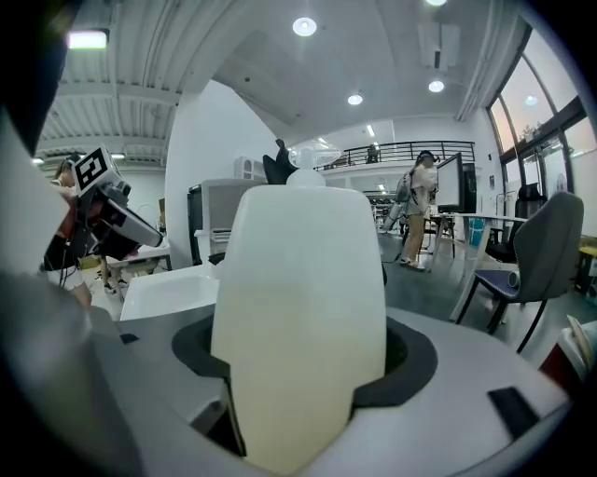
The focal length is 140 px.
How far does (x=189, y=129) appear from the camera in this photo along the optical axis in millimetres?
1184

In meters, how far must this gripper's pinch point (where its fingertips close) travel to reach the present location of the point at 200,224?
1.581

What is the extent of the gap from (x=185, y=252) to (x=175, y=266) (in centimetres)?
19.6

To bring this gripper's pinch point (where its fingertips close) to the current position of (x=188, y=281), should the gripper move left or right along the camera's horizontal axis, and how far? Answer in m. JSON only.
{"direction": "left", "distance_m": 0.412}

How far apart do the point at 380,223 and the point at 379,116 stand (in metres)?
4.330

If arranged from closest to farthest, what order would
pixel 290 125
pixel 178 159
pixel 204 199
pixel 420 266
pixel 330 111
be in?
pixel 204 199 → pixel 178 159 → pixel 420 266 → pixel 330 111 → pixel 290 125

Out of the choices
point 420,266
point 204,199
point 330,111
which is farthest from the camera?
point 330,111

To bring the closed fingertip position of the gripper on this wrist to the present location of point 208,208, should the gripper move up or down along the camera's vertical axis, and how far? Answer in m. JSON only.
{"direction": "up", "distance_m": 0.201}

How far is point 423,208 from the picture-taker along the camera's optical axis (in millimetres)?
1295

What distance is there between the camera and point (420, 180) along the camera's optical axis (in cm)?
125.8

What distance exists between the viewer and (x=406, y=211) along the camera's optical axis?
1.484 m

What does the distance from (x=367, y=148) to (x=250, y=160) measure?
4.884 meters

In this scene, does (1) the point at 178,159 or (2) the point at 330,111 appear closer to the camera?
(1) the point at 178,159

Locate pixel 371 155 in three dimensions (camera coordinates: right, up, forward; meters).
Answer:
(2.896, 3.168, 4.879)

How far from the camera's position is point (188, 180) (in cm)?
138.8

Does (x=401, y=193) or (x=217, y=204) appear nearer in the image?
(x=217, y=204)

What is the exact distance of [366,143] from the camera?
5248 millimetres

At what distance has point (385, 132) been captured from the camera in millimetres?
4598

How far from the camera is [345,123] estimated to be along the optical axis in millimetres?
4975

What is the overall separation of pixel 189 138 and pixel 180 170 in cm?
41.5

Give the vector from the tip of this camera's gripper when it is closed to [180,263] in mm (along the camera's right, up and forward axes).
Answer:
(-1360, -285, 1215)

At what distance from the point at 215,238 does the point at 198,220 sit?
78.5 cm

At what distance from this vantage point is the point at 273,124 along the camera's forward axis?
533.8 centimetres

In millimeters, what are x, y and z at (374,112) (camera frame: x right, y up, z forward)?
(2933, 4772, 4105)

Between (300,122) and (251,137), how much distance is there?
4036 millimetres

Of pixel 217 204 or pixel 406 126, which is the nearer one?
pixel 217 204

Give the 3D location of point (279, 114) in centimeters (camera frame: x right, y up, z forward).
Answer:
(-89.1, 529.1, 509.0)
